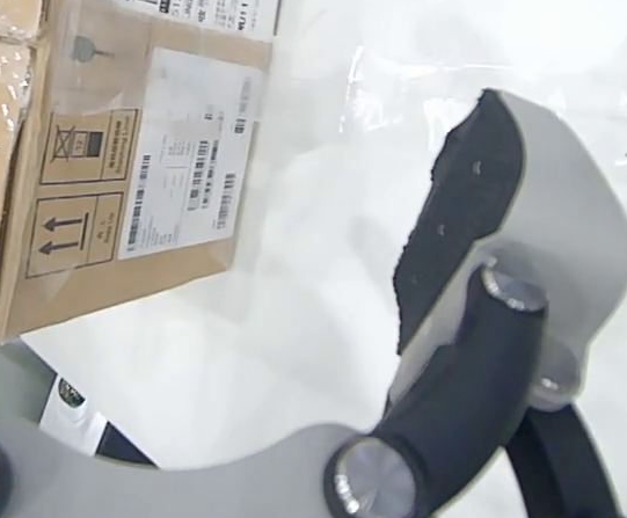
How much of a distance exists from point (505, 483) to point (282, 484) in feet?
0.862

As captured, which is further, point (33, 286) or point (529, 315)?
point (33, 286)

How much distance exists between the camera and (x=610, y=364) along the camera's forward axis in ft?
0.891

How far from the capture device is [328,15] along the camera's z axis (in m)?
0.294

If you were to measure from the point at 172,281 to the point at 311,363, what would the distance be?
93 millimetres

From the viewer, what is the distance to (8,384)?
2.704 ft

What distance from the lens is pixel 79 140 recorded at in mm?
206

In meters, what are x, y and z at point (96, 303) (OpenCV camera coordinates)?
(-0.098, 0.022, 0.249)

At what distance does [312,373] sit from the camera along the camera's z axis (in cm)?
33.8

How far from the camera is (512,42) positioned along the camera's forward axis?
0.260m

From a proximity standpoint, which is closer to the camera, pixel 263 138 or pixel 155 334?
pixel 263 138

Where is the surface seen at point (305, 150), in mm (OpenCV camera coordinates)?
(-6, -60, 317)

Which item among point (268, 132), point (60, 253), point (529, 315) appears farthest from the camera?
point (268, 132)

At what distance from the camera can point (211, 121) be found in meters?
0.276

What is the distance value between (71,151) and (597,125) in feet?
0.729

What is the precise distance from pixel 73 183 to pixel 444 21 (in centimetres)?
19.3

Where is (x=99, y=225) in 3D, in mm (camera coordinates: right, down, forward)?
(-93, -12, 232)

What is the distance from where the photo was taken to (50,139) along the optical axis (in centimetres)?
19.2

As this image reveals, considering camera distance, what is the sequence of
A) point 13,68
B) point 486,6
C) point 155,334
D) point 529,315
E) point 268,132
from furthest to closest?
point 155,334 > point 268,132 > point 486,6 > point 13,68 > point 529,315

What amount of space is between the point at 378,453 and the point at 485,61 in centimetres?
24.0

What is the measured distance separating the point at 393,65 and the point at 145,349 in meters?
0.251

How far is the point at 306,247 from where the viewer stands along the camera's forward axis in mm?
327

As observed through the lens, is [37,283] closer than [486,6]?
Yes
